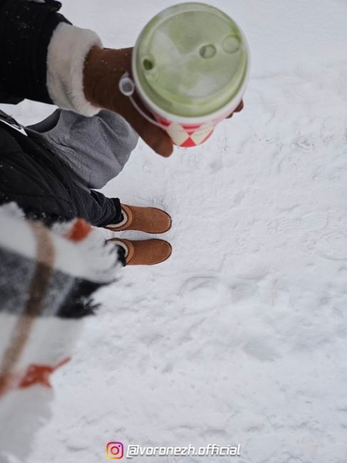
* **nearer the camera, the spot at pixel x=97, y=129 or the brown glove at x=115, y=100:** the brown glove at x=115, y=100
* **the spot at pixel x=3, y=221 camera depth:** 52.9 cm
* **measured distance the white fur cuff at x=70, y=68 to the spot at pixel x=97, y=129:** 16.1 cm
